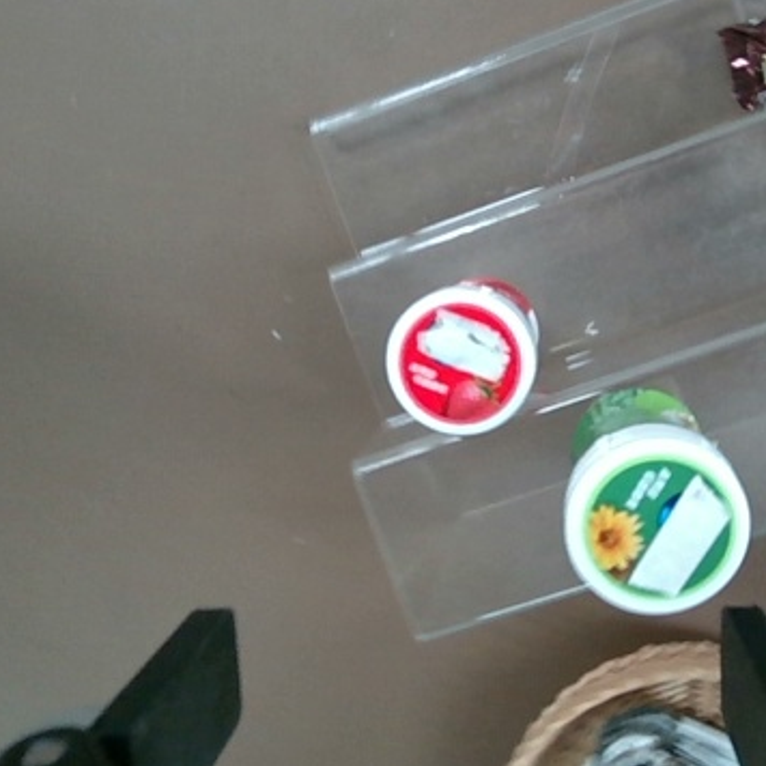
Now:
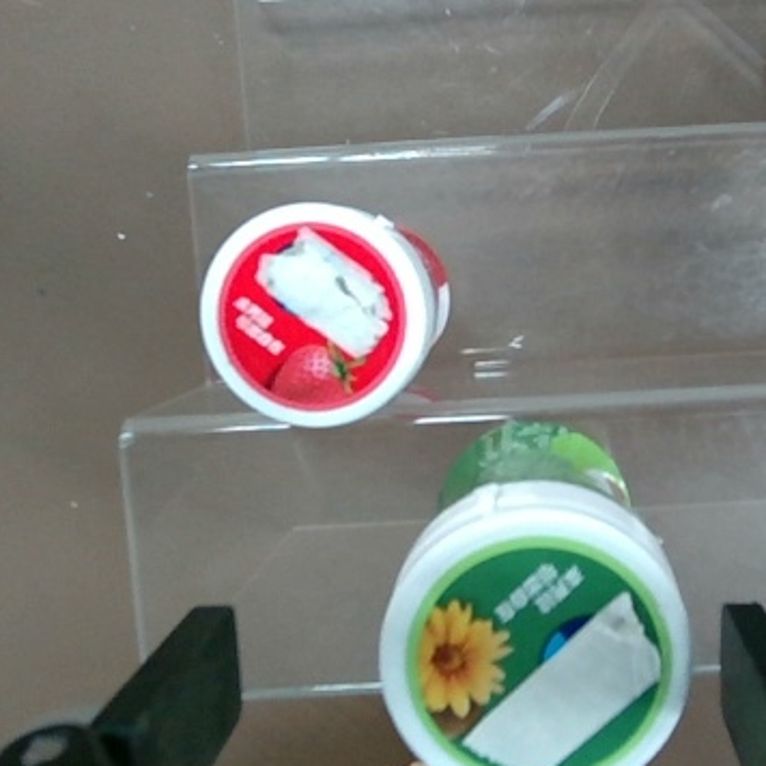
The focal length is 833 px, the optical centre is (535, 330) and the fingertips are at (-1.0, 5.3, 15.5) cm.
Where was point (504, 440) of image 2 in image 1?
[603, 407]
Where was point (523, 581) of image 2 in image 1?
[637, 484]
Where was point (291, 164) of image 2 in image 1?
[399, 257]
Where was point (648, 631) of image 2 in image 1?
[716, 493]
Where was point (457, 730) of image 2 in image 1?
[624, 576]
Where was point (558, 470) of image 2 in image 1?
[642, 417]
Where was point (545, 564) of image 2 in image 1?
[647, 471]
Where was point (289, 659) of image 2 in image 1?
[502, 589]
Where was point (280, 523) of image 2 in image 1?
[472, 502]
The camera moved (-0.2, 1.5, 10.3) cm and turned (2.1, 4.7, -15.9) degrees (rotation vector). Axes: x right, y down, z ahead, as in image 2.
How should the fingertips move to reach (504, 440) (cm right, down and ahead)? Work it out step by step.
In image 1: (603, 407)
Lens distortion: small
Without the rotation = (603, 407) rotated by (-2.1, -4.7, 15.9) degrees = (508, 444)
Disparity in x = 508 - 504 = 4 px, too small to triangulate
Estimated depth ≈ 20.5 cm
Right of the camera = (x - centre x) × depth / focal length = (504 - 535) × 20.5 / 833 = -0.8 cm
Down from the camera = (y - centre y) × depth / focal length = (440 - 330) × 20.5 / 833 = 2.7 cm
Offset = (right, down, depth) - fingertips = (-0.8, 2.7, 20.5) - (-1.0, 5.3, 15.5) = (0.2, -2.6, 5.0) cm
Is that point where the fingertips would close? no
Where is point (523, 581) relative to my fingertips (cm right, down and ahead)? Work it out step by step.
In image 1: (637, 484)
Lens distortion: small
Without the rotation = (637, 484) rotated by (-2.1, -4.7, 15.9) degrees = (519, 527)
Disparity in y = 527 - 581 = -54 px
Pixels from centre = 527 - 330 = 197 px
Depth = (focal length × move down - pixels from centre × move ahead) / disparity = (833 × 1.5 - 197 × 10.3) / (-54) = (1249.5 - 2029.1) / (-54) = -779.6 / (-54) = 14.4 cm
Right of the camera = (x - centre x) × depth / focal length = (523 - 535) × 14.4 / 833 = -0.2 cm
Down from the camera = (y - centre y) × depth / focal length = (581 - 330) × 14.4 / 833 = 4.3 cm
Offset = (right, down, depth) - fingertips = (-0.2, 4.3, 14.4) - (-1.0, 5.3, 15.5) = (0.8, -1.0, -1.1) cm
Is that point where the fingertips would close? maybe
